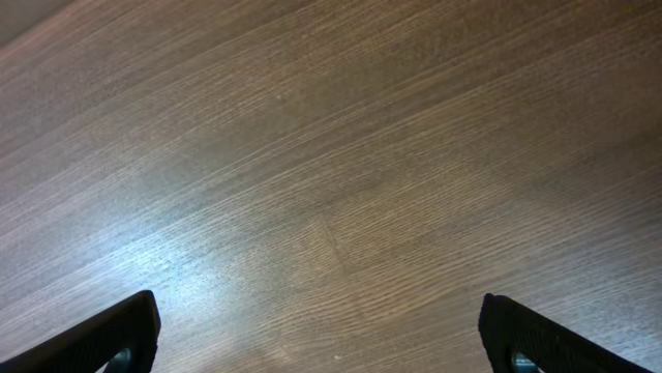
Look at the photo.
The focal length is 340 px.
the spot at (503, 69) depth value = 264 mm.
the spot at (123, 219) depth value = 310 mm.
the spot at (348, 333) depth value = 278 mm.
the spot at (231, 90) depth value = 297 mm.
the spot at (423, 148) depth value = 272 mm.
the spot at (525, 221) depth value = 260 mm.
